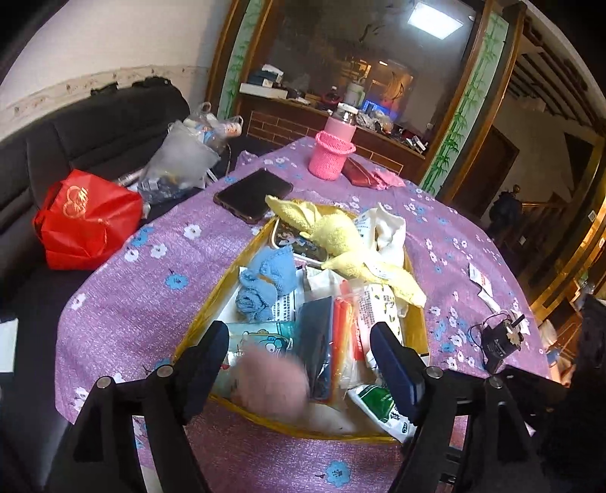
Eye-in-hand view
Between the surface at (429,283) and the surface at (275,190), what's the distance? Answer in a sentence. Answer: The segment joining the surface at (429,283) and the surface at (275,190) has a length of 12.0 in.
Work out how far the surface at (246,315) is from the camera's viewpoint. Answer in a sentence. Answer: The estimated depth of the surface at (246,315) from the camera is 6.4 in.
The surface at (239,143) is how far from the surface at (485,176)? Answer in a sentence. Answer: distance from the surface at (485,176) to the surface at (239,143) is roughly 190.9 in
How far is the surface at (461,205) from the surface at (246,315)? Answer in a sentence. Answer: The Euclidean distance from the surface at (461,205) to the surface at (246,315) measures 208.7 in.
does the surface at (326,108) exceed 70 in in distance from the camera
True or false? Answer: False
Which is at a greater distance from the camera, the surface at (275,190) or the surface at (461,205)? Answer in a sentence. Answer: Of the two, the surface at (275,190) and the surface at (461,205), the farther is the surface at (461,205).
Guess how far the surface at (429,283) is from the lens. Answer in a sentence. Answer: The estimated depth of the surface at (429,283) from the camera is 13.5 in.
